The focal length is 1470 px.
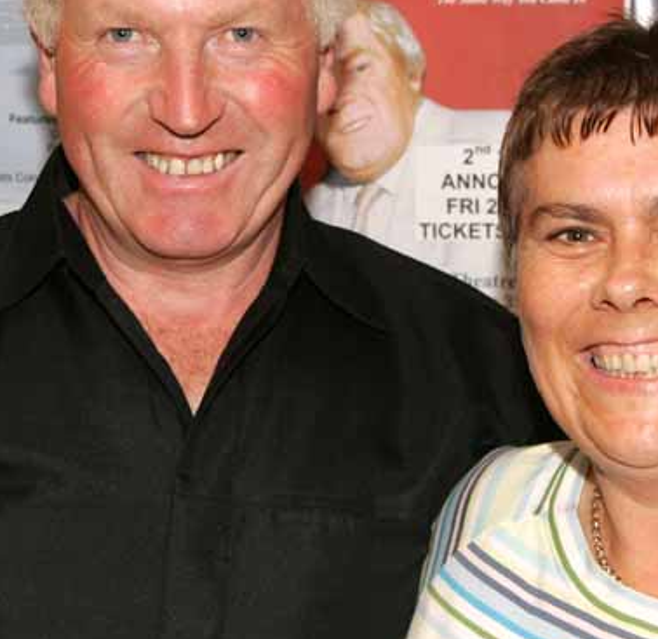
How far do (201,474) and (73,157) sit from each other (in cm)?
44

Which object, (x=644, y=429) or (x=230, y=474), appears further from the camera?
(x=230, y=474)

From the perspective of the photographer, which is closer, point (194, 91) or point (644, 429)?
point (644, 429)

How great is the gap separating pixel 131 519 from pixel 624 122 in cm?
79

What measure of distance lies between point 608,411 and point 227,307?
641mm

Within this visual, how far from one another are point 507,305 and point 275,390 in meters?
0.73

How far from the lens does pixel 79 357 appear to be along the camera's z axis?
1.92 m

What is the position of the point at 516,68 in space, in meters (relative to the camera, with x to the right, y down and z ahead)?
(0.33, -0.44, 2.55)

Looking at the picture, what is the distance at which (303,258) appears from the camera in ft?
6.68

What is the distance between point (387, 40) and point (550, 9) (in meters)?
0.29

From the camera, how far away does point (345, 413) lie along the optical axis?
1.97 meters

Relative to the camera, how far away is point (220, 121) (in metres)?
1.86

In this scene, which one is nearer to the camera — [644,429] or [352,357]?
[644,429]

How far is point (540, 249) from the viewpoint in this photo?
1.57 m

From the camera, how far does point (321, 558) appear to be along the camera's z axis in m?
1.89

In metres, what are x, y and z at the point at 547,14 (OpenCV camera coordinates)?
(0.38, -0.53, 2.54)

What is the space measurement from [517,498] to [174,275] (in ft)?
1.81

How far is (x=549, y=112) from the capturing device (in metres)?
1.56

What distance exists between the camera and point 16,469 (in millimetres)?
1856

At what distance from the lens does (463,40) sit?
256cm

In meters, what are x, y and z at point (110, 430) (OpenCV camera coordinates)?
(-0.28, 0.14, 1.87)
